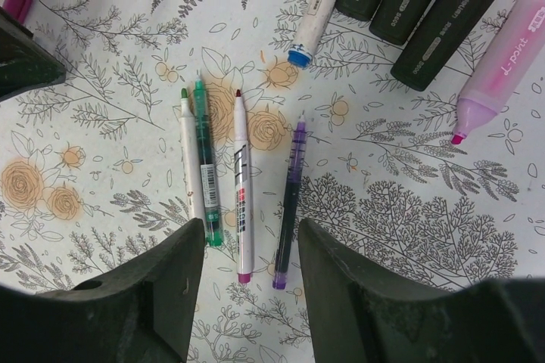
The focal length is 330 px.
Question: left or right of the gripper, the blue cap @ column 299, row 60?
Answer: Right, I think.

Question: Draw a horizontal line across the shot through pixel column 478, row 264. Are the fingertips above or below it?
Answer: In the shot, the fingertips are above pixel column 478, row 264.

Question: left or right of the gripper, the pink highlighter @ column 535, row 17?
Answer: Right, I think.

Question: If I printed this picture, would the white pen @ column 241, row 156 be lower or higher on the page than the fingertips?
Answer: The white pen @ column 241, row 156 is higher in the picture.

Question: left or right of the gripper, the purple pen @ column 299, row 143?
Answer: Right, I think.

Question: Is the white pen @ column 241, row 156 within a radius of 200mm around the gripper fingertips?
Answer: yes

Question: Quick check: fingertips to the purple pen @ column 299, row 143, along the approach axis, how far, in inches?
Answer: About 3.0in.

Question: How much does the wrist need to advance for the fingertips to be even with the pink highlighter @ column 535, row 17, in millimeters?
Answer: Still 105mm.

